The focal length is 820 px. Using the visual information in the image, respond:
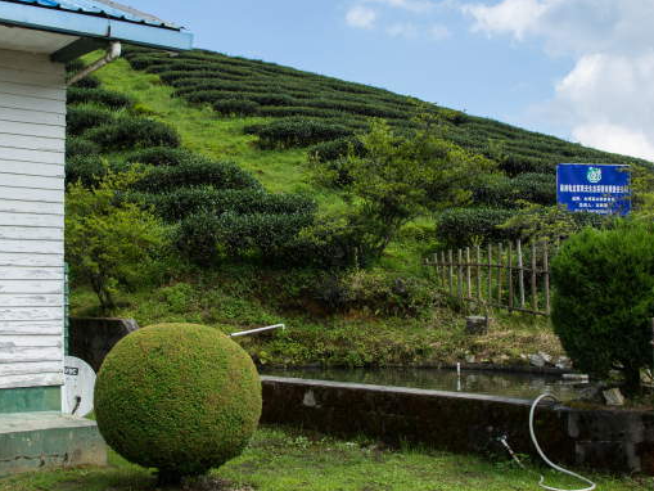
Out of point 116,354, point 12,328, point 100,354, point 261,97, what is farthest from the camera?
point 261,97

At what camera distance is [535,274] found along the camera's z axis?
13.5 m

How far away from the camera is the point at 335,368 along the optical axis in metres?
13.1

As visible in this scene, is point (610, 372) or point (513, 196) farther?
point (513, 196)

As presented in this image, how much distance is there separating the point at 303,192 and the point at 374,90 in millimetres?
23179

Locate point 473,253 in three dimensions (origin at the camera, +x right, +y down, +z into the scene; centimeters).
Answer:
(280, 14, 1609)

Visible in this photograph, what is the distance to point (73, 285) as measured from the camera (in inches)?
573

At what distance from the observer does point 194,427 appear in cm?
588

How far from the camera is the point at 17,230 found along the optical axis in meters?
7.54

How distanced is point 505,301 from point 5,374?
31.6ft

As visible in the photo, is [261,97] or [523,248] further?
[261,97]

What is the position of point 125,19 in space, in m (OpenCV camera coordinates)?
(-1.87, -2.09, 7.33)

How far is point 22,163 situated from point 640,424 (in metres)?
5.83

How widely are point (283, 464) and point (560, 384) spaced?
299 centimetres

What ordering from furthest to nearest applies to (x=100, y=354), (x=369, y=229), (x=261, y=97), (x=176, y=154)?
(x=261, y=97) > (x=176, y=154) > (x=369, y=229) > (x=100, y=354)

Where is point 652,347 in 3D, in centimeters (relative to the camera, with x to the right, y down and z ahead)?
(246, 76, 651)

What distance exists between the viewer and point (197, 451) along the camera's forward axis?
5928 millimetres

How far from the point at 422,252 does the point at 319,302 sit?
3730 mm

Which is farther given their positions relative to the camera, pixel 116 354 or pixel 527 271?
pixel 527 271

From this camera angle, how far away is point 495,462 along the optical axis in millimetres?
7320

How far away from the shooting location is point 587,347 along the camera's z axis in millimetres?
6878

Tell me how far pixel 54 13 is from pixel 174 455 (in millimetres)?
3949

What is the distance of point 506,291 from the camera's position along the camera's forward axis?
15.4m
